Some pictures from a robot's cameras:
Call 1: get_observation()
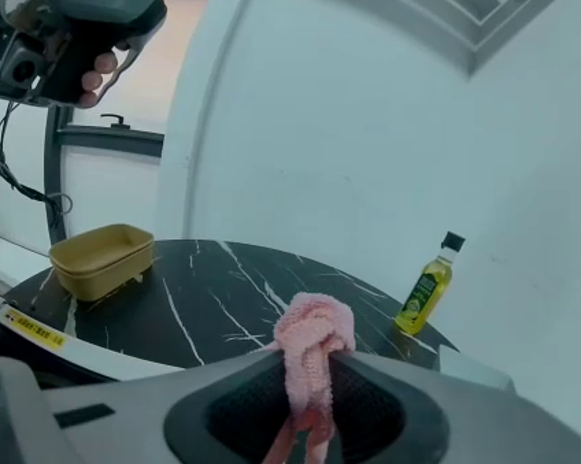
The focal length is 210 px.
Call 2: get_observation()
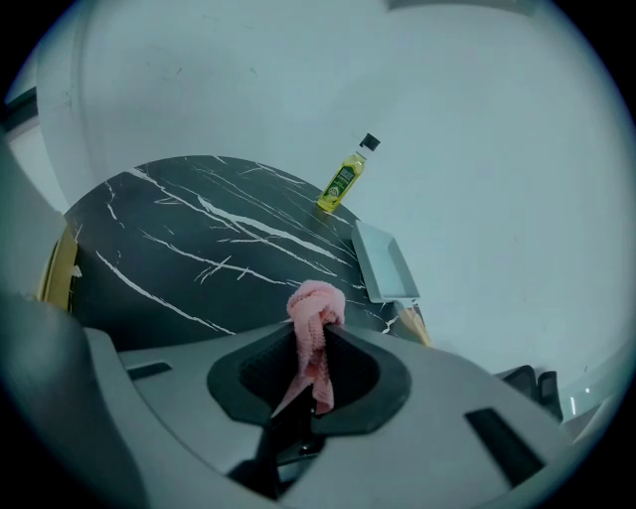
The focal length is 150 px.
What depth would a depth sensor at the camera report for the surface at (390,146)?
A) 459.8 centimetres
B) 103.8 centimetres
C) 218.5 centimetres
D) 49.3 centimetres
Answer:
D
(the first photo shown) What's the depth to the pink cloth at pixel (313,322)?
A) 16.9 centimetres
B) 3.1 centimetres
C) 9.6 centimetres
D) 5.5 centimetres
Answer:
C
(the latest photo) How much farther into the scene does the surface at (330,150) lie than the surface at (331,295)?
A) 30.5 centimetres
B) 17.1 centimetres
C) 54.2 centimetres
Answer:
C
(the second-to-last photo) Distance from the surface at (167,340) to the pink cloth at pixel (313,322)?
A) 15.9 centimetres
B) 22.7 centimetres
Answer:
B
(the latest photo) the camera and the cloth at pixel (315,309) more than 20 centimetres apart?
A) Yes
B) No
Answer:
B
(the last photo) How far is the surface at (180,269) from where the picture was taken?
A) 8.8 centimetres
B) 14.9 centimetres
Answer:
B
